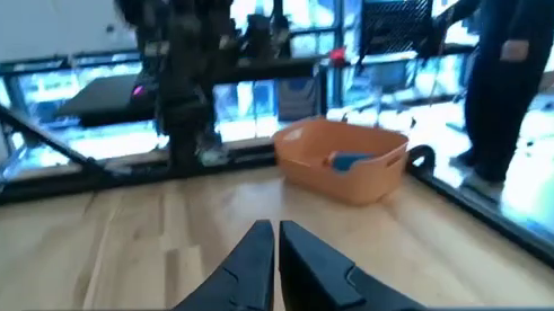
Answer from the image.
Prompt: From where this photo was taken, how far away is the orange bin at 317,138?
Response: Around 0.69 meters.

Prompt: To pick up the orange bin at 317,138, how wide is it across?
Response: That'd be about 0.20 meters.

